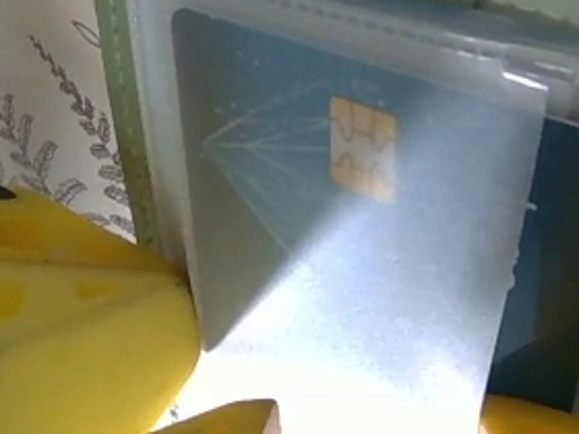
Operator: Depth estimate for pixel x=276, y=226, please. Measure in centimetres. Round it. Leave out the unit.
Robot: 11
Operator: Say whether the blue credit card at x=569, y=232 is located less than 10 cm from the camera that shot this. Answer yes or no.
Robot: Yes
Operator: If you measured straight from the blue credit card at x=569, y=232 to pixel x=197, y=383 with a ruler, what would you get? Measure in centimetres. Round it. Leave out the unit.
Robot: 8
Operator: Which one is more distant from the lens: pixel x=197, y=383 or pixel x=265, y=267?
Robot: pixel x=197, y=383
